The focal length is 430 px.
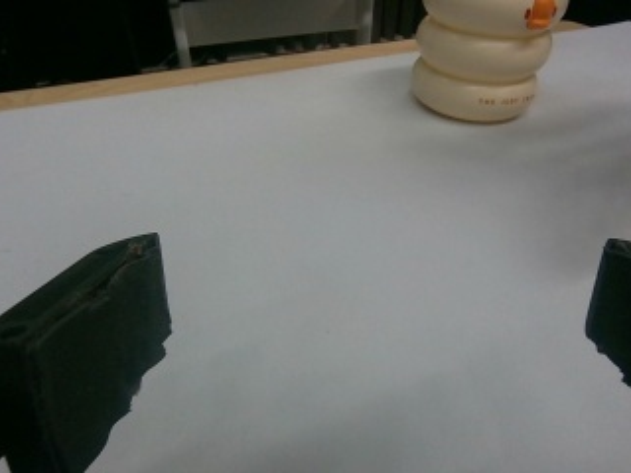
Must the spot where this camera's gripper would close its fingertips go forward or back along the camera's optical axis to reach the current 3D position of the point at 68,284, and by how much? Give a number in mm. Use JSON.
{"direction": "back", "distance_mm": 45}

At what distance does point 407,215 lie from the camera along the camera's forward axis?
245 millimetres

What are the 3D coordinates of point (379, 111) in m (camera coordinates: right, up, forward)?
(0.053, 0.102, 0.347)

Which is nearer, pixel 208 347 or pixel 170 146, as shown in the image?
pixel 208 347

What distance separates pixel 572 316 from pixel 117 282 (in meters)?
0.194

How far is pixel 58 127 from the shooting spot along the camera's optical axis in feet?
1.062

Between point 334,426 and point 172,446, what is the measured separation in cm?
5.6

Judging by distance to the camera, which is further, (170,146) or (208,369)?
(170,146)

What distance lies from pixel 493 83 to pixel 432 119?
0.168 feet

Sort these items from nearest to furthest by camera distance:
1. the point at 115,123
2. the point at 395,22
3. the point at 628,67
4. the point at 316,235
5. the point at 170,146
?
1. the point at 316,235
2. the point at 170,146
3. the point at 115,123
4. the point at 628,67
5. the point at 395,22

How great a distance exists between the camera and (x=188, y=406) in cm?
16.1

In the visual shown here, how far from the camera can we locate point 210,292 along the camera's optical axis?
0.202 m

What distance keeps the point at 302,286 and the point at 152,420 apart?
0.272 feet

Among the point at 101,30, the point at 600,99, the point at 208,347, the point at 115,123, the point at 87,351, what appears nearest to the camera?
the point at 87,351

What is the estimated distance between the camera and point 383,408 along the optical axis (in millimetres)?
159

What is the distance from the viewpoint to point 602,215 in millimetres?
245

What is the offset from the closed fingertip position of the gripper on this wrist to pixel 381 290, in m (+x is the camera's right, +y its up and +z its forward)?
(0.016, -0.018, 0.090)

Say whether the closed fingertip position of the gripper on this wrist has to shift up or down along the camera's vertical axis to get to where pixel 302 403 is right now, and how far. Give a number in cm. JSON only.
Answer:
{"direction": "down", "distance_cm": 5.5}

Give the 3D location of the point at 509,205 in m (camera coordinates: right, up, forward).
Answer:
(0.117, 0.018, 0.252)

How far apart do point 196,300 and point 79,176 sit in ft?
0.452

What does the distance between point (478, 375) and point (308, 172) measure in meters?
0.162

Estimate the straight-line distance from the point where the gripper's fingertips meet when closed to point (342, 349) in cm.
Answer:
7.6

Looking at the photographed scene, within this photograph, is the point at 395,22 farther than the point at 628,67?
Yes

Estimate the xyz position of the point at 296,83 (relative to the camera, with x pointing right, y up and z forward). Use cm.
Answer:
(-1.6, 13.9, 39.0)

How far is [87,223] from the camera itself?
240mm

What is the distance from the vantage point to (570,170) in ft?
0.925

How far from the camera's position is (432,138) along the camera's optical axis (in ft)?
1.028
